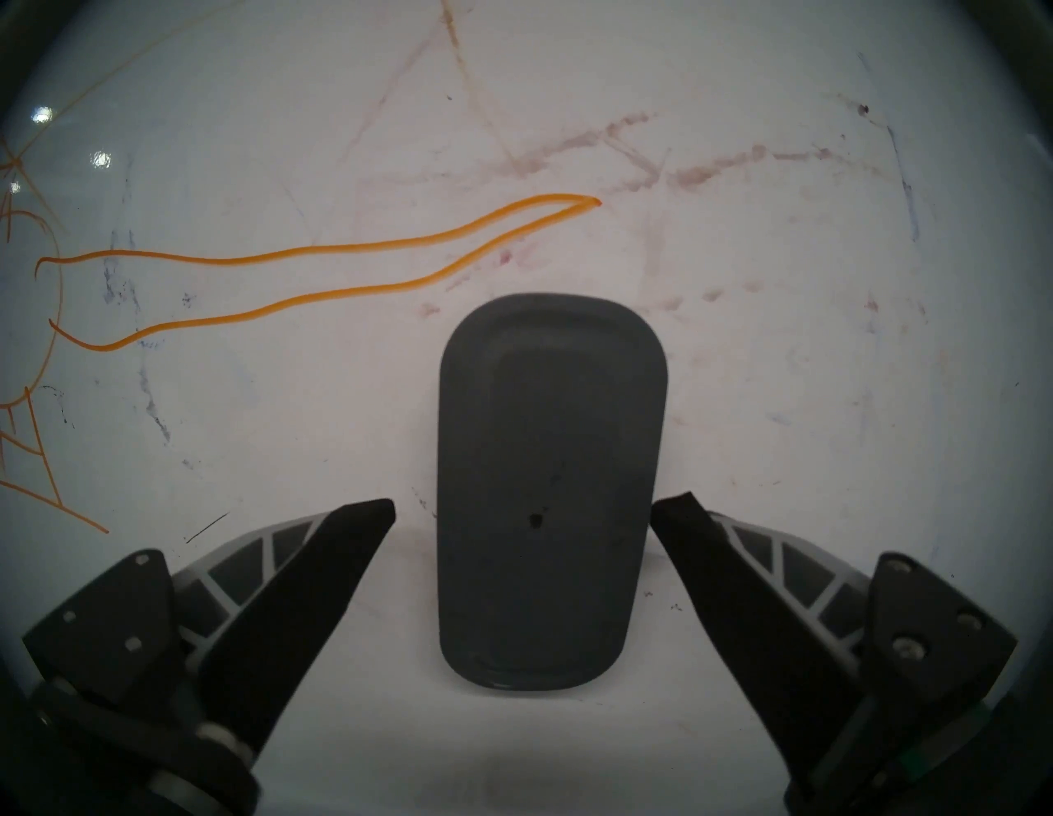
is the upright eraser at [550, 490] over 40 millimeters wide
yes

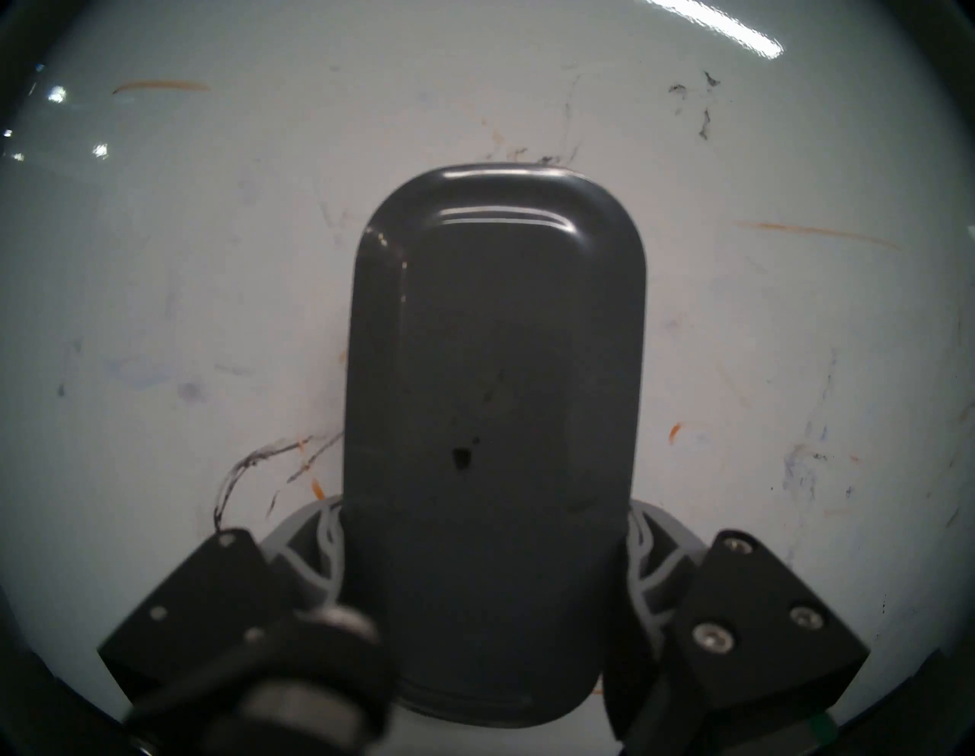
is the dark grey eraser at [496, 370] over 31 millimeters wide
yes

